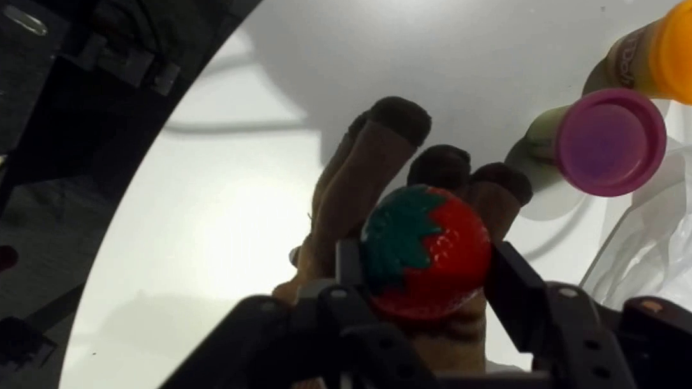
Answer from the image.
is the point at <402, 149> more distant from the lens than the point at <616, 240>
Answer yes or no.
No
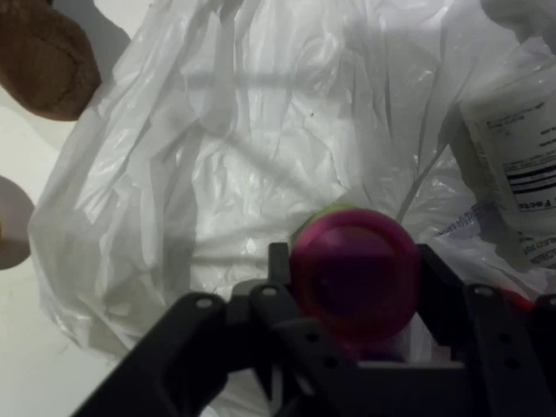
is the point at <58, 205> more distant from the lens than the point at <302, 337>
Answer yes or no.
Yes
